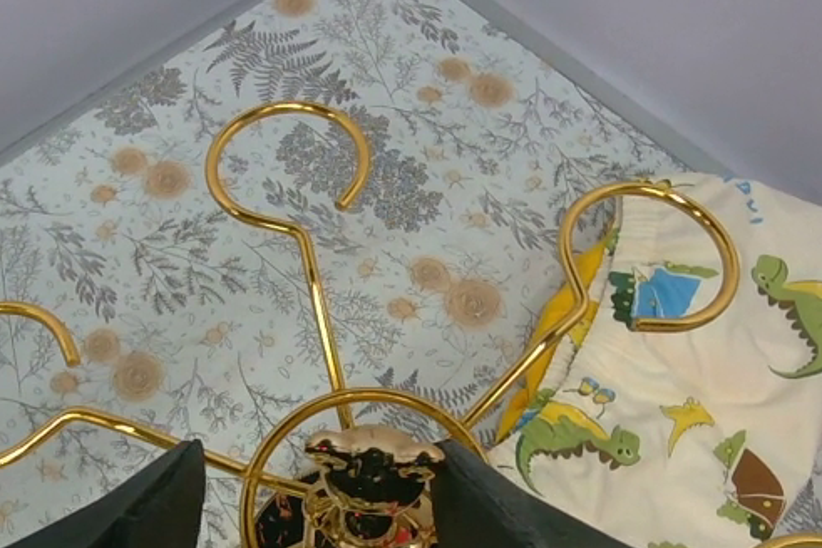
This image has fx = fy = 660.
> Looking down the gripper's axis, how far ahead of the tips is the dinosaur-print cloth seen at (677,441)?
157 mm
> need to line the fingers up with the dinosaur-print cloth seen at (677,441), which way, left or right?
Right
